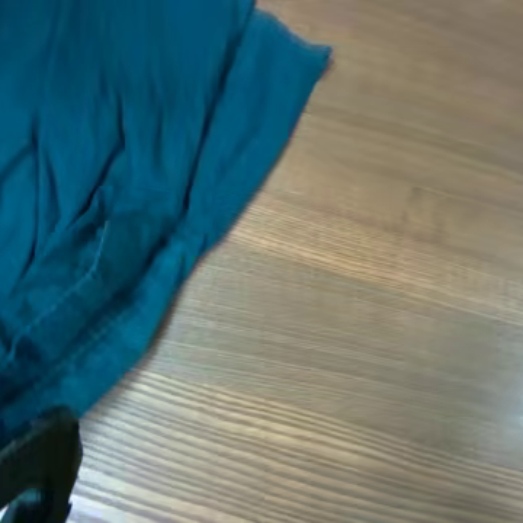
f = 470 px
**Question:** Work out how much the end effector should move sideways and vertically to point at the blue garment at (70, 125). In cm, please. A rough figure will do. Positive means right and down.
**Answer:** [-18, -1]

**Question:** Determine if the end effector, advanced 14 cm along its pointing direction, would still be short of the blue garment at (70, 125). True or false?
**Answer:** True.

